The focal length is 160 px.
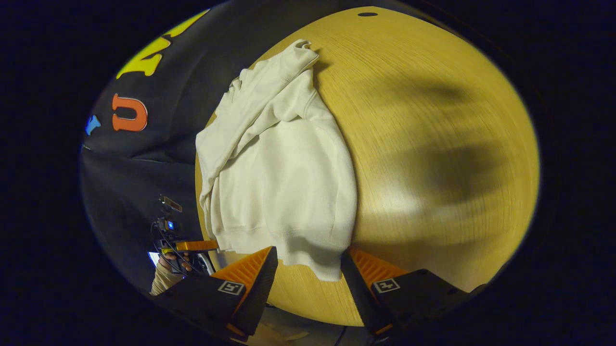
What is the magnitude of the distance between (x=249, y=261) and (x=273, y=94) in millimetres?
222

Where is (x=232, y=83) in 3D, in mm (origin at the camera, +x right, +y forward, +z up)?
(-237, 355, 328)

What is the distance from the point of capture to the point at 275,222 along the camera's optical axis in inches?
6.85

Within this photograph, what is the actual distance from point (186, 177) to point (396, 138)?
1.11m

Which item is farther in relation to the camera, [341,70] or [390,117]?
[341,70]

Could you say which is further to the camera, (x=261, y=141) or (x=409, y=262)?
(x=261, y=141)

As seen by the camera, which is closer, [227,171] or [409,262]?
[409,262]

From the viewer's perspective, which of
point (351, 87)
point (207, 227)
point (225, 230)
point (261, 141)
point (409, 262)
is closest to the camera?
point (409, 262)

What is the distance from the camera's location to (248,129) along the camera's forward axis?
0.22 meters

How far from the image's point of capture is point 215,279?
0.06m

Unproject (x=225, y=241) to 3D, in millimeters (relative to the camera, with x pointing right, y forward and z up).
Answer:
(-189, 288, -169)

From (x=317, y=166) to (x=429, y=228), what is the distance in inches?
5.00

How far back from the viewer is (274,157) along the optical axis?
0.20 metres

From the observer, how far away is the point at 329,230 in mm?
139

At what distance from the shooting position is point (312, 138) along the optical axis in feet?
0.55

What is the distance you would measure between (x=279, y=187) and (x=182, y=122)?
70.5 cm

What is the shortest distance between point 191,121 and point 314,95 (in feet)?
2.27

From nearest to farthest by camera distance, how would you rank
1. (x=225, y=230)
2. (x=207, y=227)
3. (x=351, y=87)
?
(x=351, y=87)
(x=225, y=230)
(x=207, y=227)

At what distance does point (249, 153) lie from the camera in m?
0.25

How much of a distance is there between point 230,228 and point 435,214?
31.5 centimetres

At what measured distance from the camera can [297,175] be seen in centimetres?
17.5

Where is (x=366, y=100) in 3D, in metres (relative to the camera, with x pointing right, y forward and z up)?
(0.058, 0.132, 0.089)

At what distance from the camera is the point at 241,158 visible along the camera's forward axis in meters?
0.27
